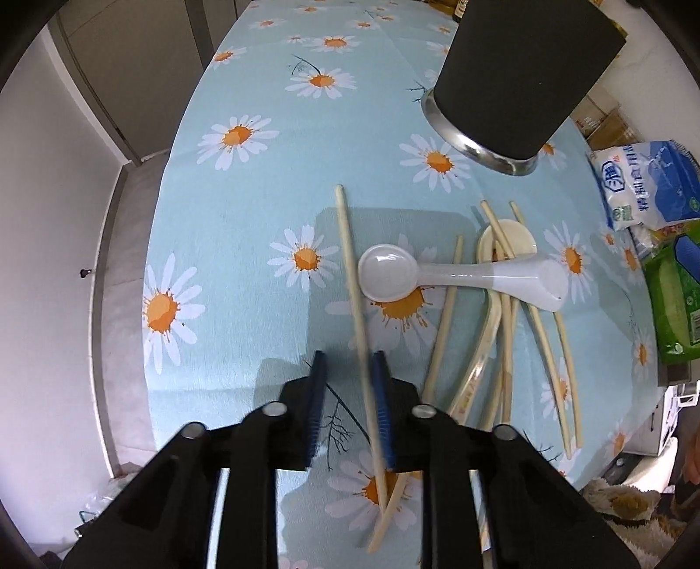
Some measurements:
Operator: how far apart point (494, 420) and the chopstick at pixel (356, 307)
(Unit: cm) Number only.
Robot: 10.3
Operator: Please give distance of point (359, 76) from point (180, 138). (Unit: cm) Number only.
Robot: 16.9
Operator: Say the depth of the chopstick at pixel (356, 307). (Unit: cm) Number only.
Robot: 13.7
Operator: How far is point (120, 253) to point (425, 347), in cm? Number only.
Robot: 152.2
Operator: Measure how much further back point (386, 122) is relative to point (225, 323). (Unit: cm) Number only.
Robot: 4.7
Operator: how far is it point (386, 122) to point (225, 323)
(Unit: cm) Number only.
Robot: 17.9
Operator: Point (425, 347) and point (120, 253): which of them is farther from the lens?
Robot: point (120, 253)
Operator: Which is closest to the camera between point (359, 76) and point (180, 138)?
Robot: point (180, 138)
